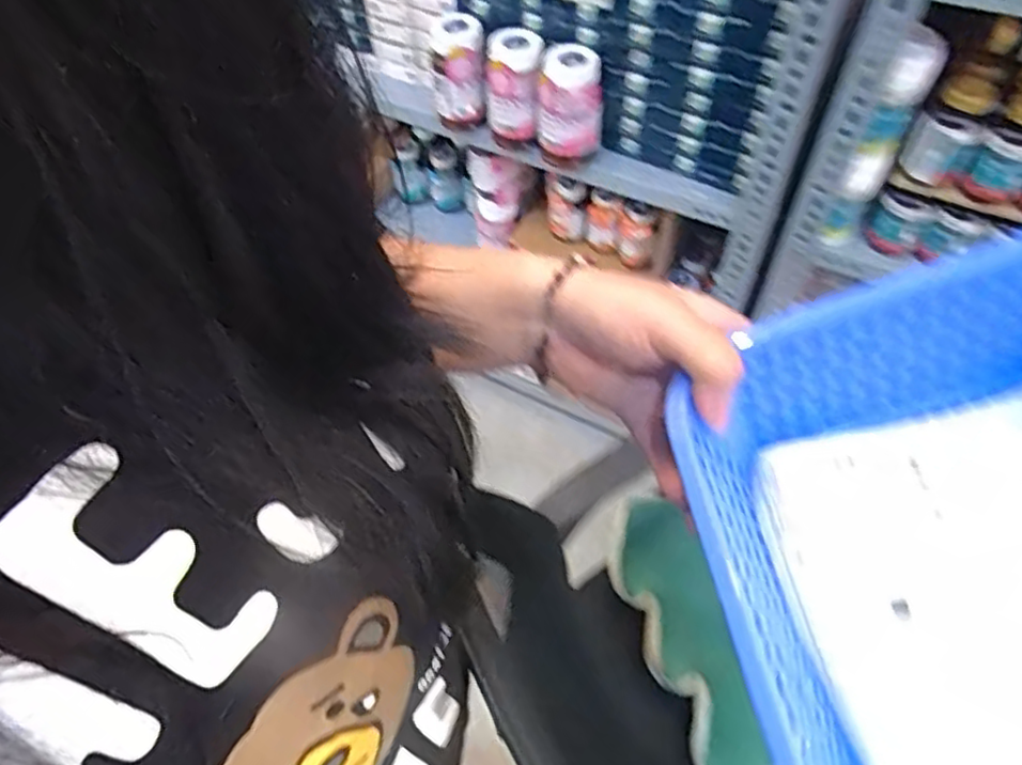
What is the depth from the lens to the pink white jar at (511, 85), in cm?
89.7
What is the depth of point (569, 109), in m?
0.850
